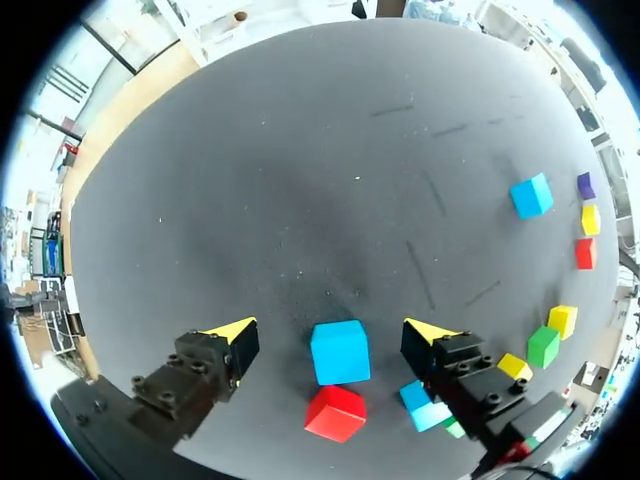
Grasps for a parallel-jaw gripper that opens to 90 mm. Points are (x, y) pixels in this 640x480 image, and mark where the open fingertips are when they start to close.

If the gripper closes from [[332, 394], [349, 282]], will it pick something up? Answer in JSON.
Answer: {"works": false, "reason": "blocked"}

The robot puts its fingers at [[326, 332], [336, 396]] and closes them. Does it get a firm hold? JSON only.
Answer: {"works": false, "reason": "finger_hits_object"}

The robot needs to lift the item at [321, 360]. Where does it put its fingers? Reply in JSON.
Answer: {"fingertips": [[300, 351], [381, 339]]}

